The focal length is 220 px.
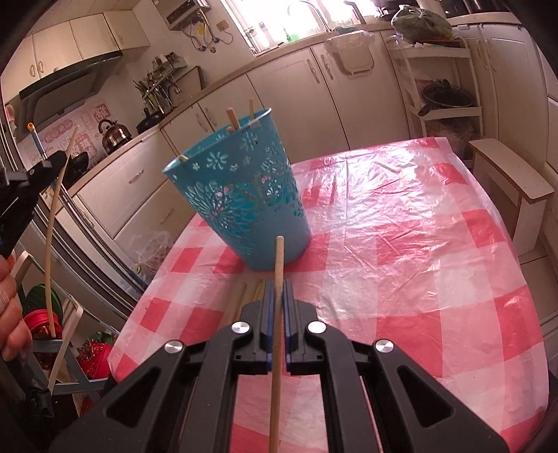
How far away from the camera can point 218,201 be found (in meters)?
0.18

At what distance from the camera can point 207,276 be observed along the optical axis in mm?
290

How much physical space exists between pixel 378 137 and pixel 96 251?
4.598ft

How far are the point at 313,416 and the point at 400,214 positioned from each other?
8.71 inches

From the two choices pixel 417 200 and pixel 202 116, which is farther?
pixel 202 116

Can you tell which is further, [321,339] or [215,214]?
[215,214]

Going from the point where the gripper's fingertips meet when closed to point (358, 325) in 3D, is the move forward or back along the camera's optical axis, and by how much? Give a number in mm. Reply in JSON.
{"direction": "forward", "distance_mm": 27}

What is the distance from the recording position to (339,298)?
184mm

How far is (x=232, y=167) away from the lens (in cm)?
16.4

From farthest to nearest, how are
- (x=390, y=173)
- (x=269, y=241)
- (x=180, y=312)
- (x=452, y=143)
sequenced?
(x=452, y=143)
(x=390, y=173)
(x=180, y=312)
(x=269, y=241)

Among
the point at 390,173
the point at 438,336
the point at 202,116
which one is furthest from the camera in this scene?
the point at 202,116

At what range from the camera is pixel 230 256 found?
30.3 centimetres

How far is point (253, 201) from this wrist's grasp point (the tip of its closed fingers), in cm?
9.0

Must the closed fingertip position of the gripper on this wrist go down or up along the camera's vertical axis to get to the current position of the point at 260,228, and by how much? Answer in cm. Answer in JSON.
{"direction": "up", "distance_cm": 4.2}

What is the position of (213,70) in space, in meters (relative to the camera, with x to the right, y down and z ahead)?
(-0.517, -1.299, 1.285)

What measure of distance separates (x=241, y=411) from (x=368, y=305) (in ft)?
0.47

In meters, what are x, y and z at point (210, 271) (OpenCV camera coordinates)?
(-0.099, 0.054, 0.297)

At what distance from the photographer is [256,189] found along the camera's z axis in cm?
18.2

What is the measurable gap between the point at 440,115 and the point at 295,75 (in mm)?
705

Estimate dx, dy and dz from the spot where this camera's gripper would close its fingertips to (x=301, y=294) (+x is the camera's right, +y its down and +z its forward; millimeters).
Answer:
(21, 24, 79)

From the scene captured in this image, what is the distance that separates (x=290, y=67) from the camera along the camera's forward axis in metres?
0.82

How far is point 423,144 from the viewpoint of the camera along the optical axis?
11.54 inches

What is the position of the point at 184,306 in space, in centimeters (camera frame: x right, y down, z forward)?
(-12.8, 10.0, 26.1)

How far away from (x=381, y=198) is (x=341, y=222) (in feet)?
0.21

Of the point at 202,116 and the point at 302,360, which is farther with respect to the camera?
the point at 202,116

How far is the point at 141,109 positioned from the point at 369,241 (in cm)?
217.6

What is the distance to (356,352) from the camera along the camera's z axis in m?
0.07
